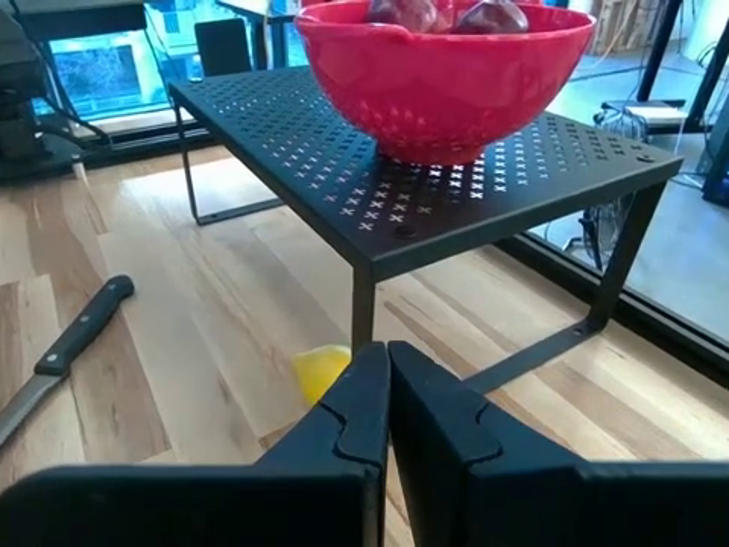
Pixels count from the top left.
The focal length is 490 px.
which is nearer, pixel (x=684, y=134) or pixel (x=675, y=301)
pixel (x=675, y=301)
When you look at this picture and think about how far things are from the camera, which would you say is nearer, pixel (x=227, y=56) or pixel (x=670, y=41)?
pixel (x=227, y=56)
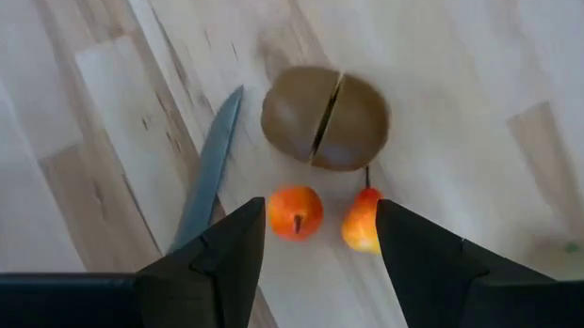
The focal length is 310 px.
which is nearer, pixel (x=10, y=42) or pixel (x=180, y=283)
pixel (x=180, y=283)
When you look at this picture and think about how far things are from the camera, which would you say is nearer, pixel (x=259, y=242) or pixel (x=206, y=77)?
pixel (x=259, y=242)
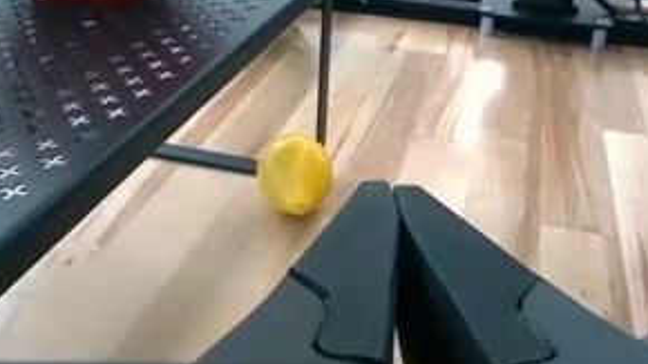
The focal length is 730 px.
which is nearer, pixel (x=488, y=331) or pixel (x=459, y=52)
pixel (x=488, y=331)
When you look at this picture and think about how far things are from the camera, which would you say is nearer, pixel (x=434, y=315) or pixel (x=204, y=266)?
pixel (x=434, y=315)
